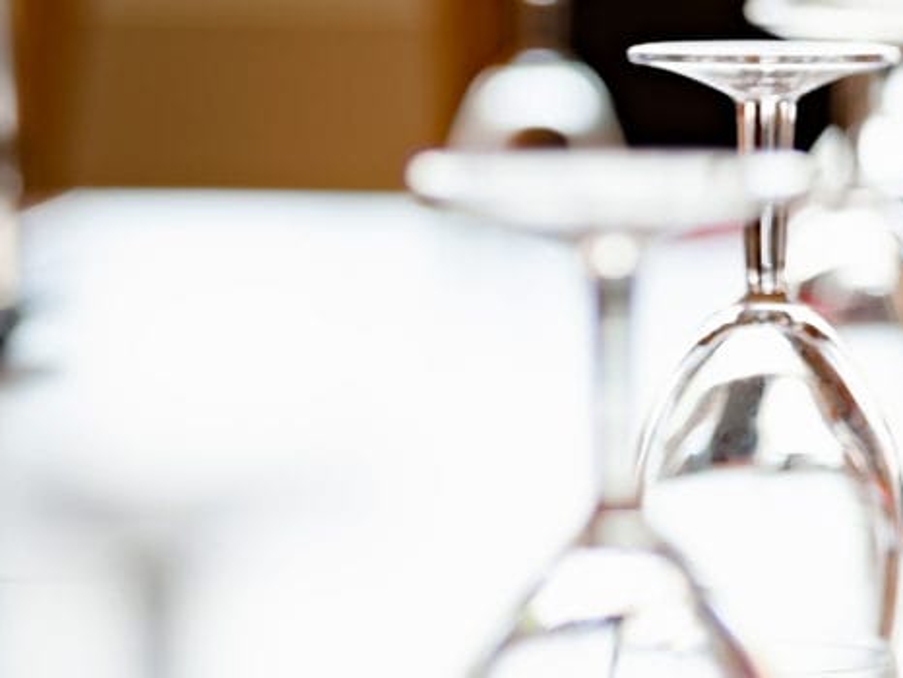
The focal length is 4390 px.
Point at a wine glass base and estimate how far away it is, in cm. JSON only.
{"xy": [764, 62], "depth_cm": 99.1}
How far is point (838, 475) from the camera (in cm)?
106.9
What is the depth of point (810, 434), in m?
1.07
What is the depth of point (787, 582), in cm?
108.6
